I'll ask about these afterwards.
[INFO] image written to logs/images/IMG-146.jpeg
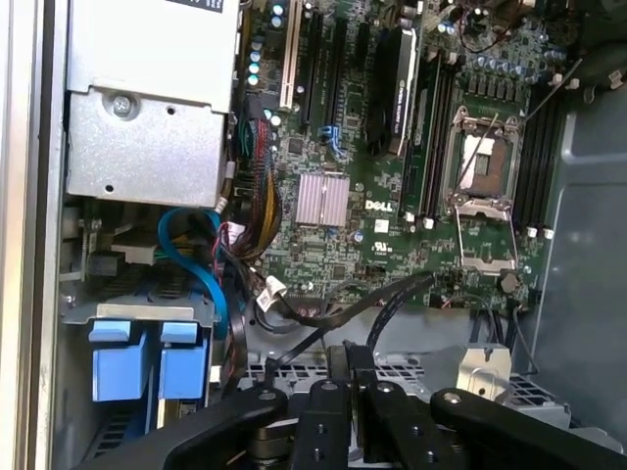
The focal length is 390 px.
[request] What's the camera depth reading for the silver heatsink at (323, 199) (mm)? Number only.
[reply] 329
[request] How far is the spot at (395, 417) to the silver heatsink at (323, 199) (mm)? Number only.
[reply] 245
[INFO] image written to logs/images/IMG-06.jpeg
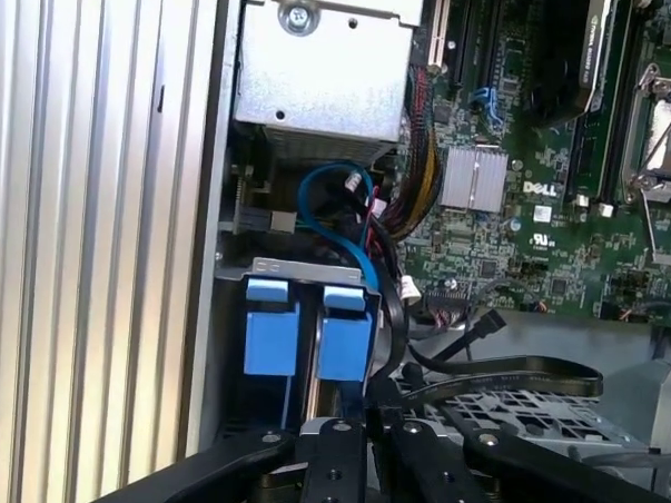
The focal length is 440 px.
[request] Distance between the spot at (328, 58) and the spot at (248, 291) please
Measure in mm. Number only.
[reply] 92
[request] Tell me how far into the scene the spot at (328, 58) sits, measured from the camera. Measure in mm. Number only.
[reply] 162
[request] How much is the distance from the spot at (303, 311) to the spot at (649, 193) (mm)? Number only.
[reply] 288
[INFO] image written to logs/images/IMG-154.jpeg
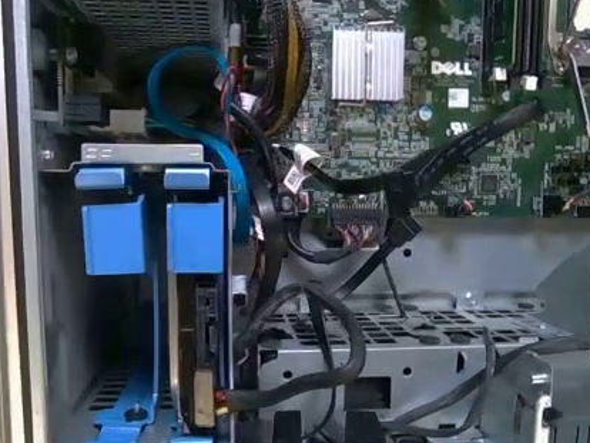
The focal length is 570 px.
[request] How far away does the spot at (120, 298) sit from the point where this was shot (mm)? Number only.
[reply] 329
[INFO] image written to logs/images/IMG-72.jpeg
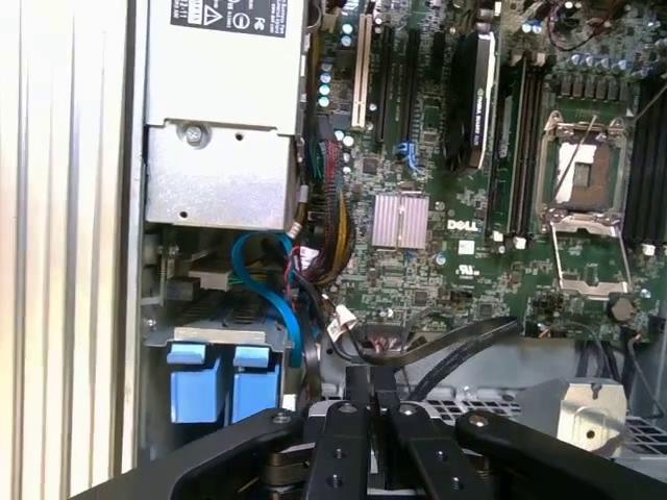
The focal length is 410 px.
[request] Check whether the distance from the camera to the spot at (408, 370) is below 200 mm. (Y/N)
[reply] N.
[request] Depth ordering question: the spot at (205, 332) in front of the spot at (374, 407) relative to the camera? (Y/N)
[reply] N.
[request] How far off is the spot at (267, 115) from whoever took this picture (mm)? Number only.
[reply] 181
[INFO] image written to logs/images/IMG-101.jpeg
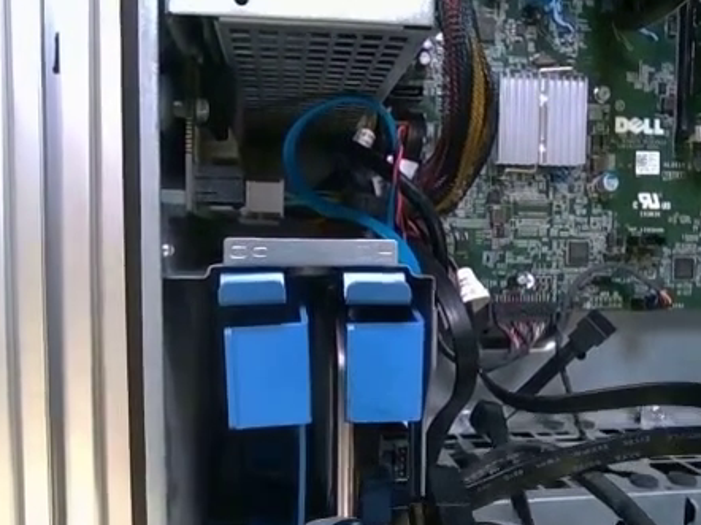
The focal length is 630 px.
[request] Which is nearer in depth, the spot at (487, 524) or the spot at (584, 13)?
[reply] spot at (487, 524)
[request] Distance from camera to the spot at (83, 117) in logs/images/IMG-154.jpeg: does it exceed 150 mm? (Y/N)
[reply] Y.
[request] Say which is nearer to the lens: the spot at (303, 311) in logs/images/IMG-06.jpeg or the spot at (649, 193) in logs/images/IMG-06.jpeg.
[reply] spot at (303, 311) in logs/images/IMG-06.jpeg
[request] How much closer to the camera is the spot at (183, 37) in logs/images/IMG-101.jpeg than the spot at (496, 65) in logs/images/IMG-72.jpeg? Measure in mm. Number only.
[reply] 101
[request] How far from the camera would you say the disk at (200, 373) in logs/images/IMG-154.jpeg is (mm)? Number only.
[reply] 207
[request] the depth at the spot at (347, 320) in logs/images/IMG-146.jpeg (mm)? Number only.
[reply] 338
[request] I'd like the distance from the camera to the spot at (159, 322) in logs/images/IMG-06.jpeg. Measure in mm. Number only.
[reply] 326
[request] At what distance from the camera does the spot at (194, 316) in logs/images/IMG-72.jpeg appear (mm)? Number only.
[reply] 224
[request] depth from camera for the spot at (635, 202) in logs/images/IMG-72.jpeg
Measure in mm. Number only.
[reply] 352
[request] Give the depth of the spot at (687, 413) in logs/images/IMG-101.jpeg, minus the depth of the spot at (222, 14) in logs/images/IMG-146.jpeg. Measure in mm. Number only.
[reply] 158
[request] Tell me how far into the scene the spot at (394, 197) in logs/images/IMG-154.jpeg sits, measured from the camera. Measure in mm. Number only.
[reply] 347
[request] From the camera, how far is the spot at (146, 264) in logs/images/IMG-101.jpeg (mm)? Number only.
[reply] 142
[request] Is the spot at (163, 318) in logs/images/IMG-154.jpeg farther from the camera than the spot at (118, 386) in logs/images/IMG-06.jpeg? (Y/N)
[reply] N.
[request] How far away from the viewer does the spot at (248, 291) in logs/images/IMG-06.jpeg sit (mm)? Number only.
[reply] 171
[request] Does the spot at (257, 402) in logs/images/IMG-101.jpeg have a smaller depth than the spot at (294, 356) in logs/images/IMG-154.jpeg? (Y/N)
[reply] Y.
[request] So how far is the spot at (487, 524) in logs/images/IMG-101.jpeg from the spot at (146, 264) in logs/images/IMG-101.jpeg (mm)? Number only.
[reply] 92
